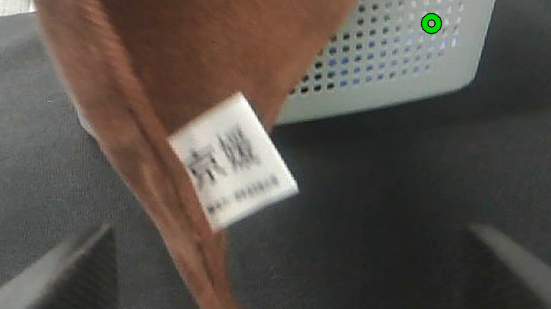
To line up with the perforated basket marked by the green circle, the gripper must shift right.
